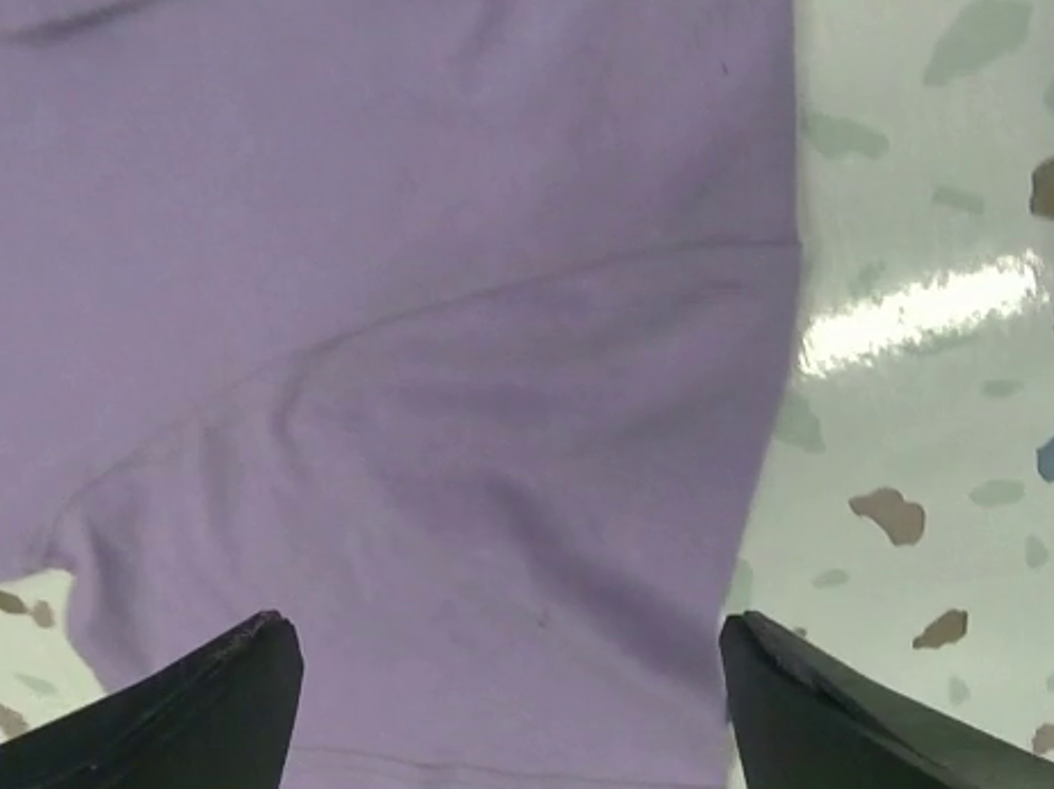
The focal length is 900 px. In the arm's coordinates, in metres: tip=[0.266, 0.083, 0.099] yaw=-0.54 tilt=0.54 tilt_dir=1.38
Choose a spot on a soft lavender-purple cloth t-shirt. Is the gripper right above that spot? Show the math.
Soft lavender-purple cloth t-shirt: at (343, 295)
Going straight down, the gripper lands at: (580, 472)
Gap right in the picture ~ -0.059 m
Gap up in the picture ~ 0.043 m
Picture right, in the arm's axes = (cos(yaw), sin(yaw)) = (cos(-0.54), sin(-0.54)) = (0.858, -0.514)
Picture up, in the arm's axes = (-sin(yaw), cos(yaw)) = (0.514, 0.858)
Move = gap right * picture right + gap up * picture up = -0.059 * (0.858, -0.514) + 0.043 * (0.514, 0.858) = (-0.029, 0.067) m
Target = tip + move = (0.266, 0.083) + (-0.029, 0.067) = (0.237, 0.150) m
Length of the move = sqrt((-0.029)**2 + 0.067**2) = 0.073 m
Lined up (within 0.02 m)? 0.073 >= 0.02, so no
